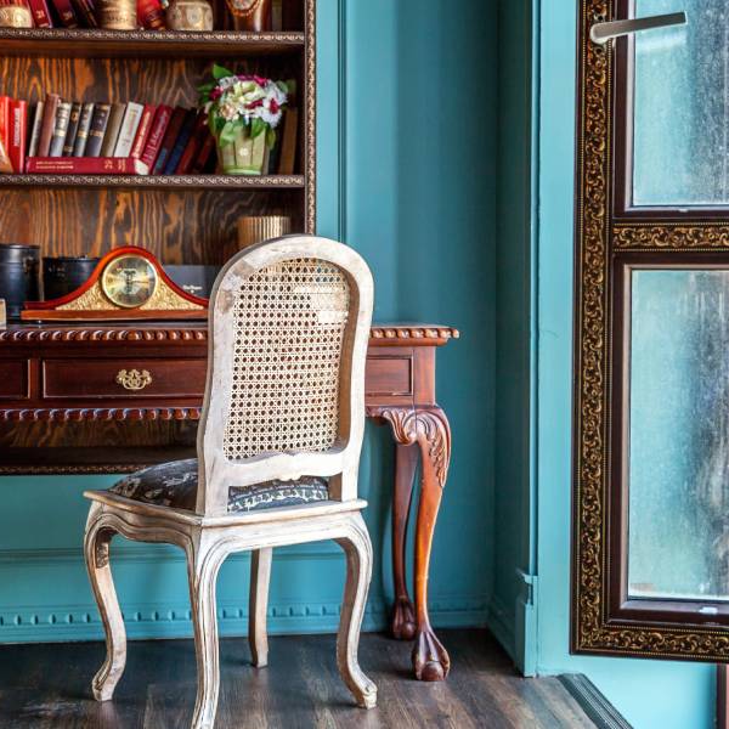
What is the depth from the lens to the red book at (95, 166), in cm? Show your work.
Edges: (25, 166), (148, 166)
Actual span across the line of sight: about 31.6 cm
Span in the image = 148 - 25 = 123 px
Focal length: about 1140 px
Depth = focal length * actual span / span in the image = 1140 * 31.6 / 123 = 292.9 cm
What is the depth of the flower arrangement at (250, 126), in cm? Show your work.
Edges: (225, 67), (226, 175)
Actual span across the line of sight: about 28.3 cm
Span in the image = sqrt((226 - 225)^2 + (175 - 67)^2) = 108 px
Depth = focal length * actual span / span in the image = 1140 * 28.3 / 108 = 298.7 cm
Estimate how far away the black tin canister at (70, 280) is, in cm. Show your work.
Edges: (42, 260), (99, 260)
Actual span across the line of sight: about 14.6 cm
Span in the image = 99 - 42 = 57 px
Depth = focal length * actual span / span in the image = 1140 * 14.6 / 57 = 292.0 cm
